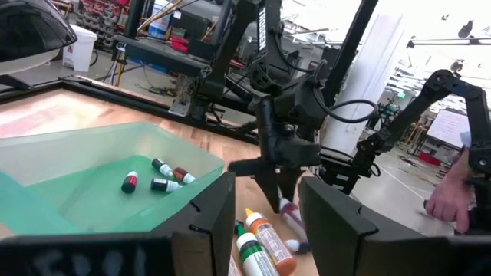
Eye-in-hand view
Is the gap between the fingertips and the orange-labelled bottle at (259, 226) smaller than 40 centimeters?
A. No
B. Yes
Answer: B
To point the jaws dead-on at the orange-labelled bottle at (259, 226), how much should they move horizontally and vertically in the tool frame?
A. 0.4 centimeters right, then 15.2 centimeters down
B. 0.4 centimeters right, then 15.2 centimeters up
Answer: A
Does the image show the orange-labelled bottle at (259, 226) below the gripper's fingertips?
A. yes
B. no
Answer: A
